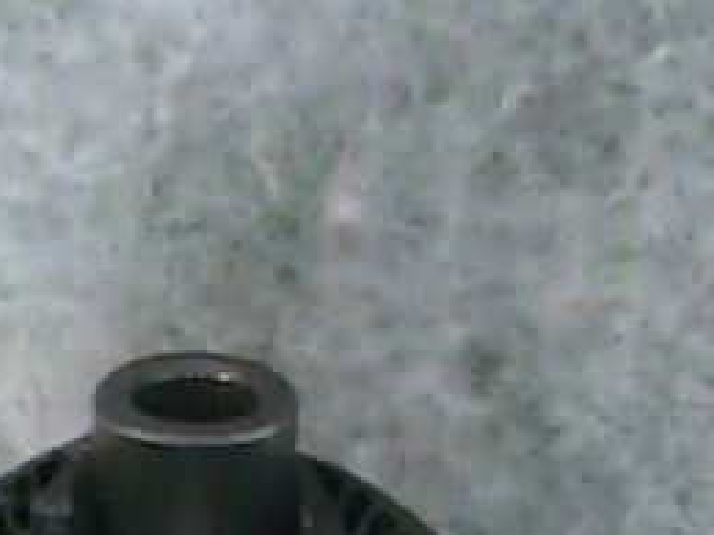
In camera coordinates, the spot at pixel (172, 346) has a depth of 139 mm.
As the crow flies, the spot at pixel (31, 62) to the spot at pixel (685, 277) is 76 mm.
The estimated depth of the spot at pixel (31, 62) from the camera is 134 mm.
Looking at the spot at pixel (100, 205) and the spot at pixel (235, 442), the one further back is the spot at pixel (100, 205).
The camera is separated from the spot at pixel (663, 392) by 145 mm.
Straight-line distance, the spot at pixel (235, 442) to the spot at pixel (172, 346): 31 mm.
